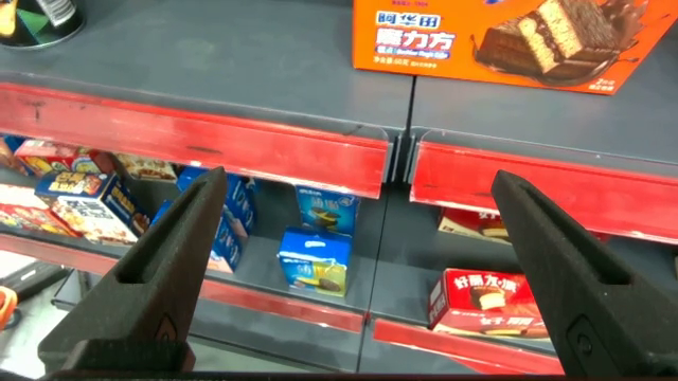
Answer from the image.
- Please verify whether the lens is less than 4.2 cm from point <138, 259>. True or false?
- False.
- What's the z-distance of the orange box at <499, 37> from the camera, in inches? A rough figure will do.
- 8 in from the camera.
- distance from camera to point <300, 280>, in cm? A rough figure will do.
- It's about 54 cm away.
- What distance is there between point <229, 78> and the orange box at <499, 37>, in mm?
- approx 183 mm
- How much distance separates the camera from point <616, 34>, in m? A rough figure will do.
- Looks like 0.20 m.
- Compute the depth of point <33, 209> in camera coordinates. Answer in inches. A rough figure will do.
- Approximately 22 in.
